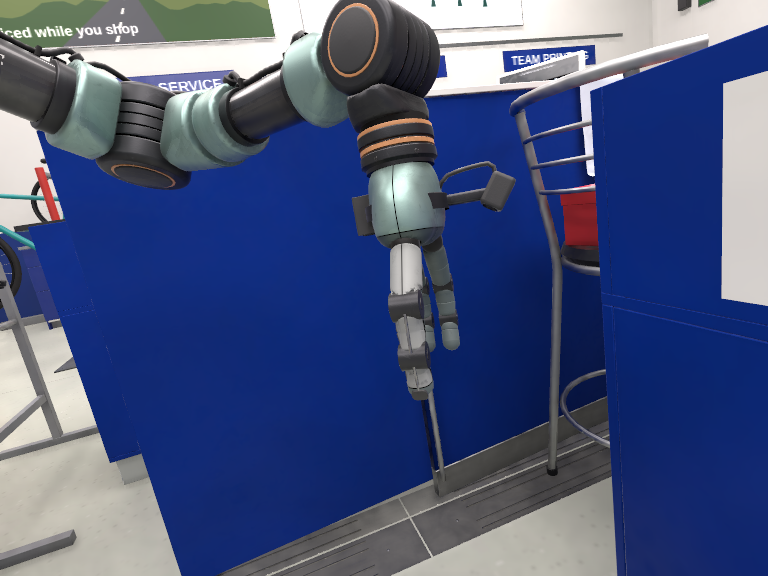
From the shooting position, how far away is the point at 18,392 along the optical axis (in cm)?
254.0

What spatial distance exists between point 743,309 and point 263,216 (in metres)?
0.74

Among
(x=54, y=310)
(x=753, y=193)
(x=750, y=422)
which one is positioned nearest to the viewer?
(x=753, y=193)

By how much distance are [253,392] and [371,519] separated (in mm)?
481

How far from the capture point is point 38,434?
189.6 centimetres

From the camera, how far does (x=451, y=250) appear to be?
1.00m

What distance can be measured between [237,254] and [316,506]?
0.60 metres

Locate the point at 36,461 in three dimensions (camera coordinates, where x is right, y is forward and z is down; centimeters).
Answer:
(-138.0, 165.0, 68.9)

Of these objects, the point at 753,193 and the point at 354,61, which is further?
the point at 753,193

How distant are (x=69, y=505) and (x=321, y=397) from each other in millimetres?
1055

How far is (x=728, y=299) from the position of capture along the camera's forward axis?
1.335 feet

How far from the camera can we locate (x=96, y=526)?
1.21 meters

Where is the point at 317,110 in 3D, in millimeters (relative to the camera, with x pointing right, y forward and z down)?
(-55, 341, -146)

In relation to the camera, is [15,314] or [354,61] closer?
[354,61]

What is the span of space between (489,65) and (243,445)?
692.2 centimetres

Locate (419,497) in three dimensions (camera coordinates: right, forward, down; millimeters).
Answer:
(95, 1106, 558)

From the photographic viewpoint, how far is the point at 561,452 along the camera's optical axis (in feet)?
3.90

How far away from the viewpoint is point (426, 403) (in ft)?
3.40

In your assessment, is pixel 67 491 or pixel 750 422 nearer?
pixel 750 422

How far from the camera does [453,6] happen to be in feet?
19.78

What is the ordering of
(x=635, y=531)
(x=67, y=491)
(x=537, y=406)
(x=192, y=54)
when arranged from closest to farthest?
(x=635, y=531)
(x=537, y=406)
(x=67, y=491)
(x=192, y=54)

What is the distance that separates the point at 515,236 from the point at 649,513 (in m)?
0.67

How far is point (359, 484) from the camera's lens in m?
1.00
